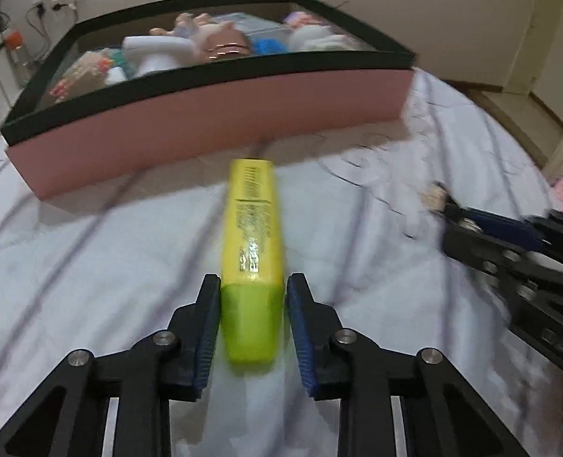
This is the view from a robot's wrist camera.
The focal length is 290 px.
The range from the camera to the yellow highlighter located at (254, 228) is 0.125 m.
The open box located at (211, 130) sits 0.158 m from the camera.
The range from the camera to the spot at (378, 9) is 1.210 m.
